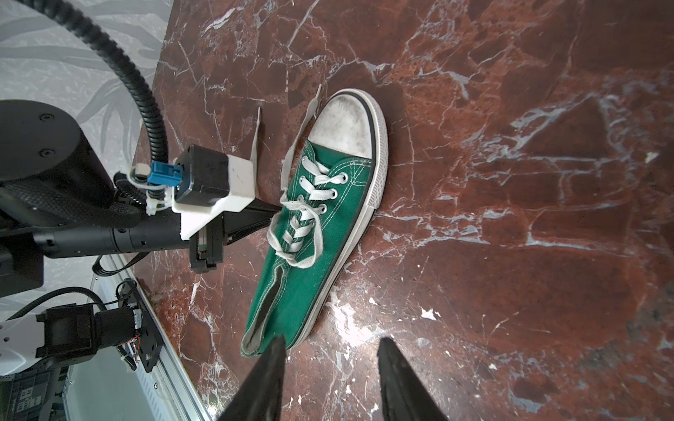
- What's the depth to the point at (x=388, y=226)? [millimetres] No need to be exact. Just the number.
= 225
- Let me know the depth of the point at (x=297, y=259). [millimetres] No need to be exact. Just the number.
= 216
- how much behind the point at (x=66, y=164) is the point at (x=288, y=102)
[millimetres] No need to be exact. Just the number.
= 165
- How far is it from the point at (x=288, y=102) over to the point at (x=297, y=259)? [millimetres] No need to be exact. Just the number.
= 198
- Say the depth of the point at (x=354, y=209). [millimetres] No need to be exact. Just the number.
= 215
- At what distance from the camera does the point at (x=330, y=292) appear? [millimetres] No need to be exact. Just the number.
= 254
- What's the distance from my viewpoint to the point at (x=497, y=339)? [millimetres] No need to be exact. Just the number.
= 175
